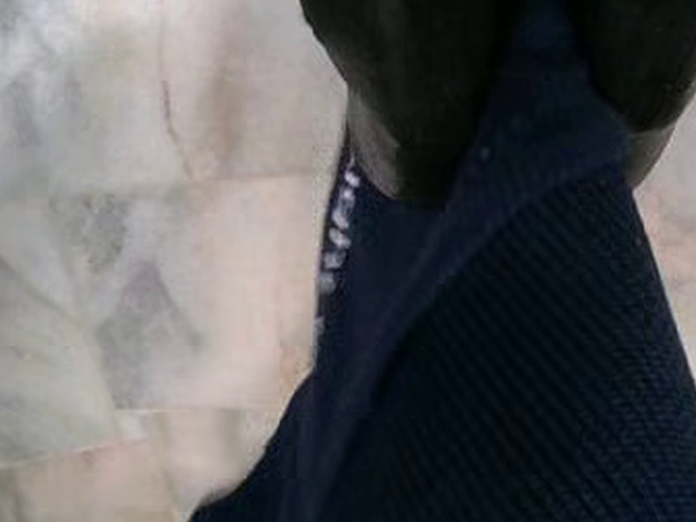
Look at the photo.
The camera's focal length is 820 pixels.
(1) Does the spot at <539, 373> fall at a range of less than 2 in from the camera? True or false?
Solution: False.
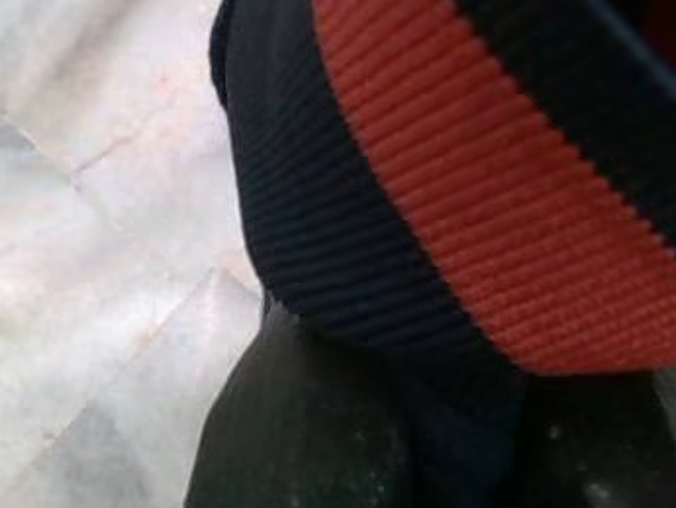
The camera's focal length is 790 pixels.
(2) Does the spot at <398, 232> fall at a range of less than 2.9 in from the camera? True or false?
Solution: True.
